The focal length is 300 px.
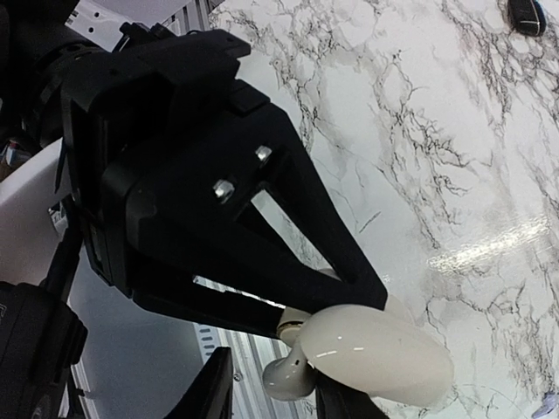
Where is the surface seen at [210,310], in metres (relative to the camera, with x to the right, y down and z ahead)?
(-0.021, 0.036, 0.099)

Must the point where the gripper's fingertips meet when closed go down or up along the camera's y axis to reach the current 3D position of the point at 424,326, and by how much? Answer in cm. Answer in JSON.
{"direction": "down", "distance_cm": 5.9}

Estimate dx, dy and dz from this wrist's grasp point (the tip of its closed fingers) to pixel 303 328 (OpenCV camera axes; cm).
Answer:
(0.7, -1.9, -1.6)

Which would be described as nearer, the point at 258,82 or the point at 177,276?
the point at 177,276

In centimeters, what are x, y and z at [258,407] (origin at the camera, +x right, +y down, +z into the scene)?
(-1.6, 24.1, 30.9)

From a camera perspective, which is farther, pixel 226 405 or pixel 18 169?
pixel 226 405

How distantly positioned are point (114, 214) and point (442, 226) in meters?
0.267

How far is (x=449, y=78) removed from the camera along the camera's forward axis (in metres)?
0.256

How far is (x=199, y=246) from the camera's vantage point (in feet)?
0.222

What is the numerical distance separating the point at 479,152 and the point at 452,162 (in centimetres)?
3.1

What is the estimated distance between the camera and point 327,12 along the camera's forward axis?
0.331 meters

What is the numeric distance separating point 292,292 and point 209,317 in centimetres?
3.8

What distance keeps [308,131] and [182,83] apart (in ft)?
0.889

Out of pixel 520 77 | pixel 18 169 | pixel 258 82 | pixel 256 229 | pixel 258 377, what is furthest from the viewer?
pixel 258 82

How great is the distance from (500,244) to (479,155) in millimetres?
86

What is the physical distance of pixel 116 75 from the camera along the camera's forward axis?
0.182ft

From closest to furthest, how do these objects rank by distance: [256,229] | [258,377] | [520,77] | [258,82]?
[256,229] → [520,77] → [258,377] → [258,82]

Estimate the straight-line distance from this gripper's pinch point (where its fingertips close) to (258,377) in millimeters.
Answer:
266

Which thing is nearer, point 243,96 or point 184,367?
point 243,96

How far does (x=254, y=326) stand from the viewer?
100 mm

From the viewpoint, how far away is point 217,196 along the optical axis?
0.073 meters

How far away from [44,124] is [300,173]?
9.6cm

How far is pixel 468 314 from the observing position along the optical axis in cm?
22.5

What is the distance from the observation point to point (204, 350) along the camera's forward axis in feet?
1.161

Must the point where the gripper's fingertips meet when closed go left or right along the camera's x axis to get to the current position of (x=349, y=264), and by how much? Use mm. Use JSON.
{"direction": "right", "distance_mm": 23}

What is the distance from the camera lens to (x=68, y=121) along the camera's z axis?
5.8 centimetres

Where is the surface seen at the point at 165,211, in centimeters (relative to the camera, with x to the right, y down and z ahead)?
(-2.3, 0.1, 6.2)
